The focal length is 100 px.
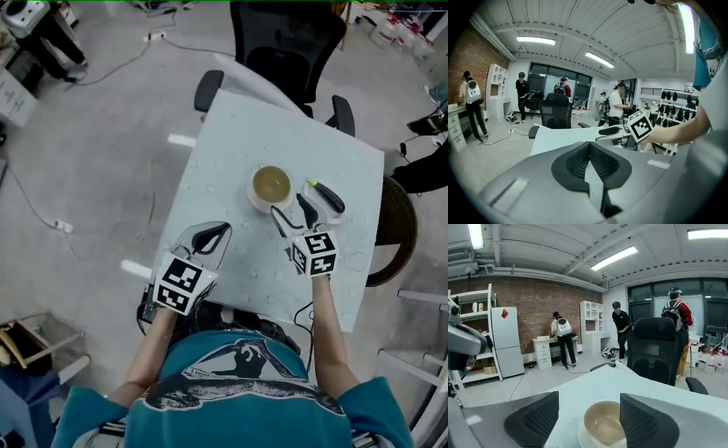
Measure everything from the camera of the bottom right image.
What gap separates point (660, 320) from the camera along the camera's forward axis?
0.677 meters

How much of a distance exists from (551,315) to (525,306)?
792mm

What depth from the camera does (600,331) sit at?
3884 mm

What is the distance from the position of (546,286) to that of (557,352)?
2.043m

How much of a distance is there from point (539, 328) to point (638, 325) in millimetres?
2602

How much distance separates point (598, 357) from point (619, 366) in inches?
88.49

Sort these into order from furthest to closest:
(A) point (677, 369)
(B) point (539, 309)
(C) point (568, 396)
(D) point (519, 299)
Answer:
(B) point (539, 309), (D) point (519, 299), (A) point (677, 369), (C) point (568, 396)

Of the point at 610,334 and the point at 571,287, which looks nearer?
the point at 571,287

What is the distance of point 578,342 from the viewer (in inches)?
135.30

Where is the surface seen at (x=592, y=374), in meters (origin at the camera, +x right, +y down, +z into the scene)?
(0.023, 0.198, 0.476)

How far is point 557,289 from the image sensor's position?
112.51 inches

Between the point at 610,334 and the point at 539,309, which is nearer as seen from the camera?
the point at 539,309

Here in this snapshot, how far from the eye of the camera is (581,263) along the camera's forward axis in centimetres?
222.1

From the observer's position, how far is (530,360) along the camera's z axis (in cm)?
234.6

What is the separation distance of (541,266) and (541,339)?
82.75 inches

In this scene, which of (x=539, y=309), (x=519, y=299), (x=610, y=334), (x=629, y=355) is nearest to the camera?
(x=629, y=355)

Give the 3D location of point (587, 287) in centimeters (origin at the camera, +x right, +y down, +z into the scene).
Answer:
(-2.4, -175.7, 330.7)

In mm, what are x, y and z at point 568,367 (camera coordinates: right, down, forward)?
(-486, 791, 2309)

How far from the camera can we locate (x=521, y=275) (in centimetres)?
198.2

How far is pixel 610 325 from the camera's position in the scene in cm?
378.5

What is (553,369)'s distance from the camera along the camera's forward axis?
220.2cm

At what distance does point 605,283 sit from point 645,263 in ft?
5.493

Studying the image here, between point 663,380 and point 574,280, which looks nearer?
point 663,380
